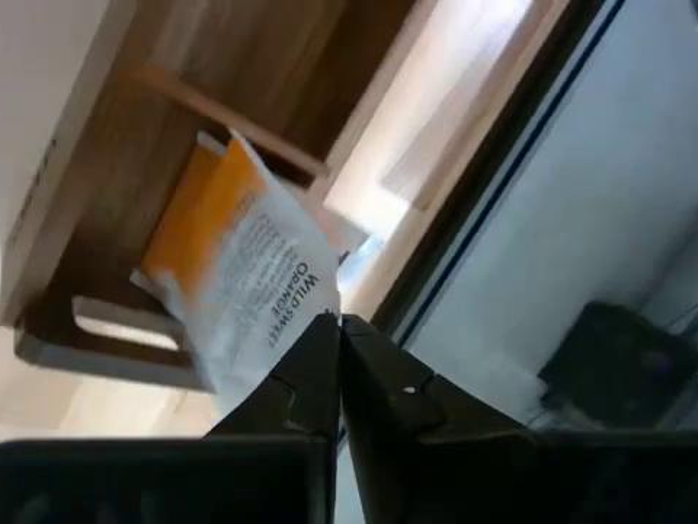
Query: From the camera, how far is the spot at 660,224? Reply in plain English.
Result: 2.244m or so.
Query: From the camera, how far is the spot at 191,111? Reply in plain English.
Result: 0.167m or so.
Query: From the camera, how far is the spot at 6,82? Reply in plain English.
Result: 0.137m or so.
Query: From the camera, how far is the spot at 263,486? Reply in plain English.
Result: 0.034m or so.
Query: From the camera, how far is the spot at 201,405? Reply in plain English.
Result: 0.247m or so.
